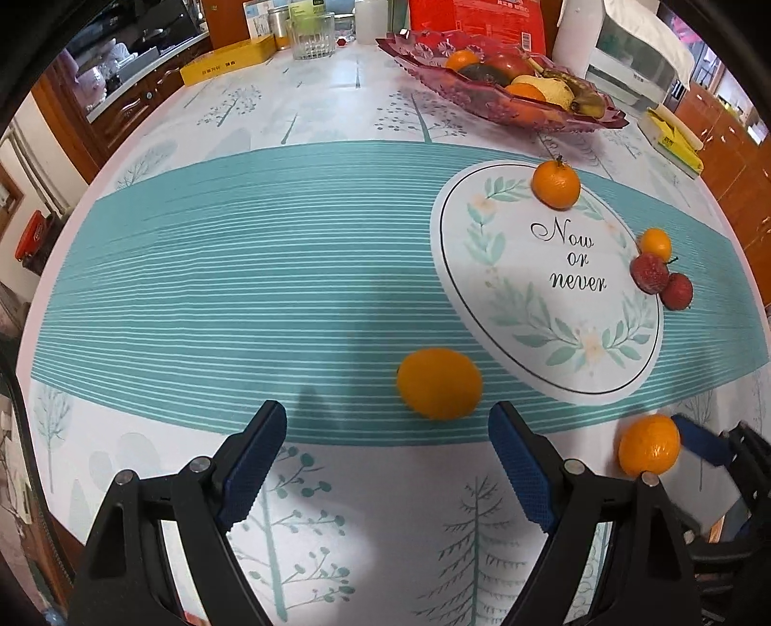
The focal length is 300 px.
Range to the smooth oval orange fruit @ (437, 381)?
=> 116 mm
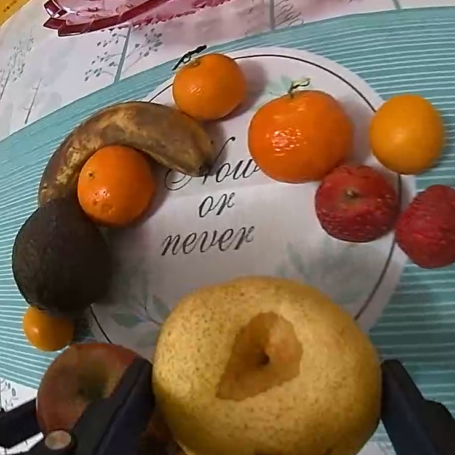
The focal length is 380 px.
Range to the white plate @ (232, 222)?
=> 187 mm
